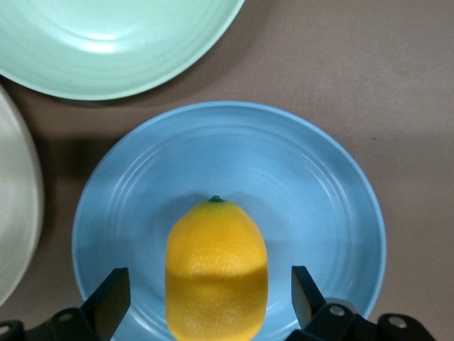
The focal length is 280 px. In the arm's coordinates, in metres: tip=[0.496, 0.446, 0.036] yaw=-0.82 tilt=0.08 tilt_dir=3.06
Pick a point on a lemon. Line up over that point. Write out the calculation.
Lemon: pixel (216, 268)
Spot straight below the gripper: (210, 271)
Error right in the image ≈ 0.006 m
Error up in the image ≈ 0.014 m
Image right, in the arm's axes = (cos(yaw), sin(yaw)) = (cos(-0.82), sin(-0.82)) = (0.682, -0.731)
Image up, in the arm's axes = (-sin(yaw), cos(yaw)) = (0.731, 0.682)
Move = error right × image right + error up × image up = 0.006 × (0.682, -0.731) + 0.014 × (0.731, 0.682) = (0.014, 0.005) m
New position = tip + move = (0.496, 0.446) + (0.014, 0.005) = (0.510, 0.451) m
Length of the move = √(0.014² + 0.005²) = 0.015 m
Lined up before the move (within 0.02 m)? 0.015 < 0.02, so yes
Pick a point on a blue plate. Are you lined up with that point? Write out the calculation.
Blue plate: pixel (333, 206)
Spot straight below the gripper: (210, 271)
Error right in the image ≈ 0.079 m
Error up in the image ≈ 0.033 m
Image right, in the arm's axes = (cos(yaw), sin(yaw)) = (cos(-0.82), sin(-0.82)) = (0.682, -0.731)
Image up, in the arm's axes = (-sin(yaw), cos(yaw)) = (0.731, 0.682)
Move = error right × image right + error up × image up = 0.079 × (0.682, -0.731) + 0.033 × (0.731, 0.682) = (0.078, -0.035) m
New position = tip + move = (0.496, 0.446) + (0.078, -0.035) = (0.574, 0.411) m
Length of the move = √(0.078² + (-0.035)²) = 0.085 m
Lined up (within 0.02 m)? 0.085 ≥ 0.02, so no
